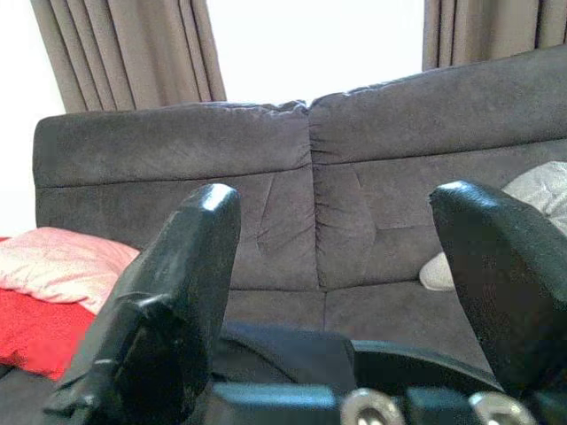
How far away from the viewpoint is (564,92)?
33.32 inches

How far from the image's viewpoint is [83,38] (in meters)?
1.191

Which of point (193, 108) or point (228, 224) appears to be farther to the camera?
point (193, 108)

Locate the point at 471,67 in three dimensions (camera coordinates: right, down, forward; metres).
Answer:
(0.484, -0.361, 0.916)

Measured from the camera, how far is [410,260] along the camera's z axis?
0.868 metres

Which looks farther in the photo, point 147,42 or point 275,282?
point 147,42

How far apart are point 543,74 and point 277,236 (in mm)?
758

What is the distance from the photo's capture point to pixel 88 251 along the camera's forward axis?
2.841ft

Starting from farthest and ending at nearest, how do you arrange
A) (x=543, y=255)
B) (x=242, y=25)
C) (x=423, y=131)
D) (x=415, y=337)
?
(x=242, y=25), (x=423, y=131), (x=415, y=337), (x=543, y=255)

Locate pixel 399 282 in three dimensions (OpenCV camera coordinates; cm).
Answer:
(28.6, 18.5, 88.5)

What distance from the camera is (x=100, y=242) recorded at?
3.021 feet

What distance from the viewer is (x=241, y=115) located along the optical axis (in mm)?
999

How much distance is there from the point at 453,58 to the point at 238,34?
67.1cm

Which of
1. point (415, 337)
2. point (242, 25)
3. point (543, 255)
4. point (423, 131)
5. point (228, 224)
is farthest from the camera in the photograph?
point (242, 25)

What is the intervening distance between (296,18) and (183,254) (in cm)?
121.9

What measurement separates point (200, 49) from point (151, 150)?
0.405 metres

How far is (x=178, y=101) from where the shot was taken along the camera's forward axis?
1.256m

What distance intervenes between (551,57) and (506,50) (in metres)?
0.182

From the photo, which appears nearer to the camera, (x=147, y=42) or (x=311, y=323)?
(x=311, y=323)

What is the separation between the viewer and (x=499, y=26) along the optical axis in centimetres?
101.7

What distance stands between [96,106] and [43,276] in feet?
2.451

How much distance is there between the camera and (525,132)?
870 mm

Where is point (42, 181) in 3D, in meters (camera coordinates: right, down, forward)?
(-0.731, -0.080, 1.074)
